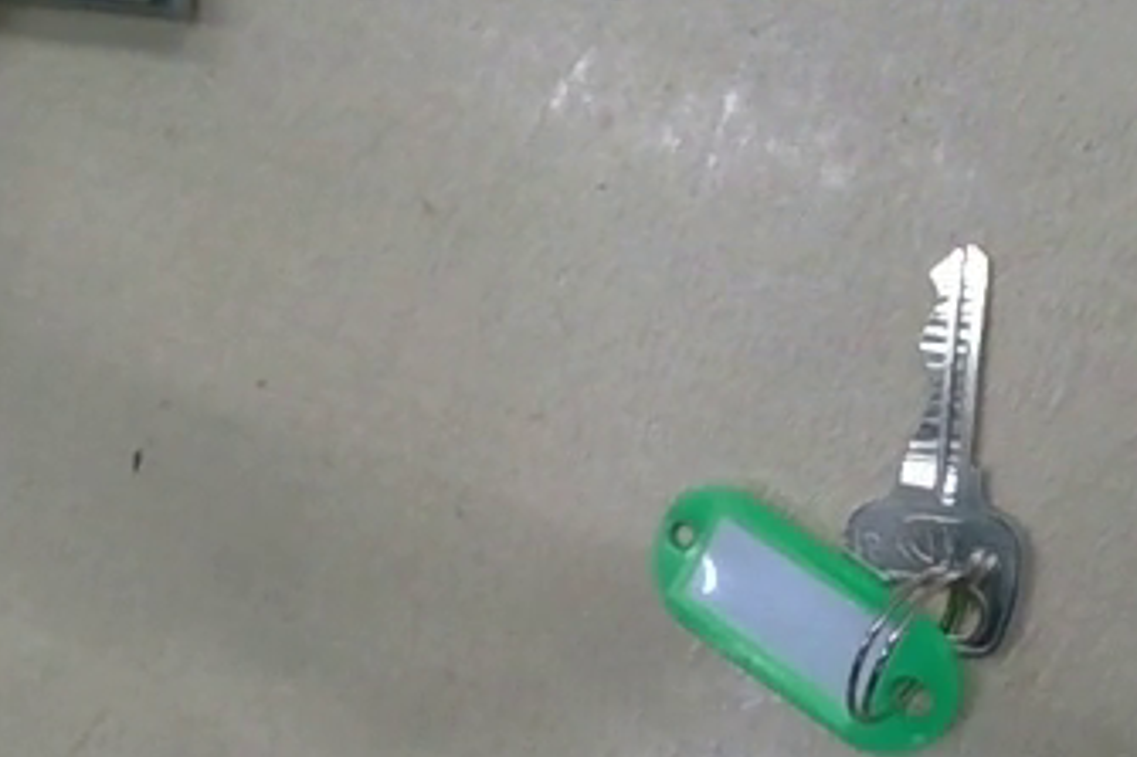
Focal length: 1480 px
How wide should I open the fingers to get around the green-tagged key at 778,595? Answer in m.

The green-tagged key at 778,595: about 0.021 m.

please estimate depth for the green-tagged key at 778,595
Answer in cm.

The green-tagged key at 778,595 sits about 20.0 cm away.

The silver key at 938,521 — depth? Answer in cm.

Approximately 19.4 cm.

